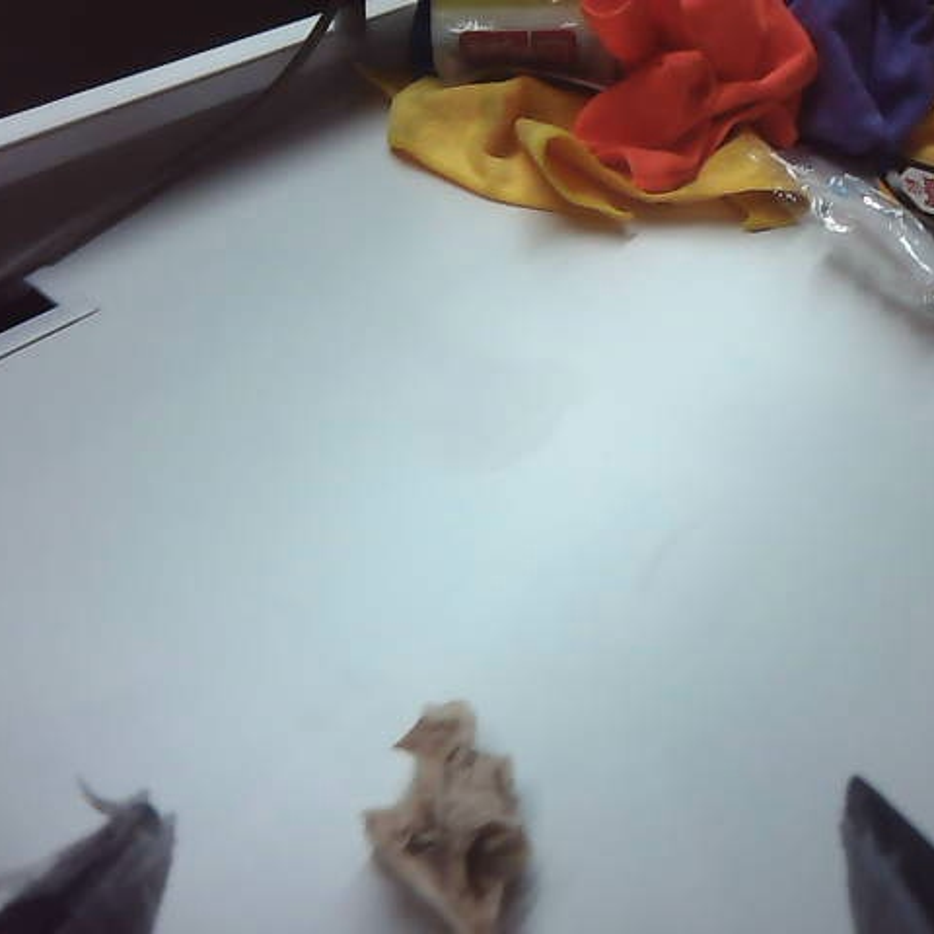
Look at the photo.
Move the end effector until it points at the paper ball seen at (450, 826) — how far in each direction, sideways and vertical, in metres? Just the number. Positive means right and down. (-0.029, 0.127)
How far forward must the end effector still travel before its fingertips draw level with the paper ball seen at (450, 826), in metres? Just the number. 0.103
